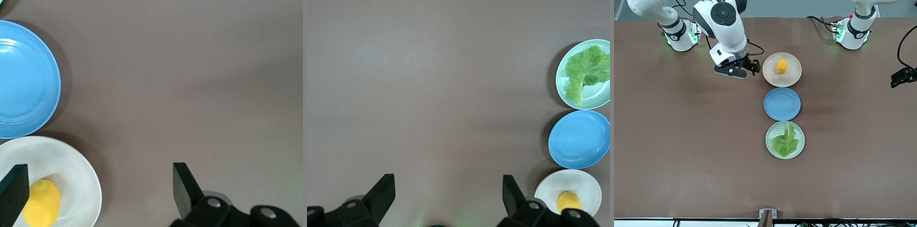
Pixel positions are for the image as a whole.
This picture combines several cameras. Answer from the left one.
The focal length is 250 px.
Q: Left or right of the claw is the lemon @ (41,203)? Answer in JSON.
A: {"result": "left"}
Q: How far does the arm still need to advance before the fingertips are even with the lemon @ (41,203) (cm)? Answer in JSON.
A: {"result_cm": 21.3}
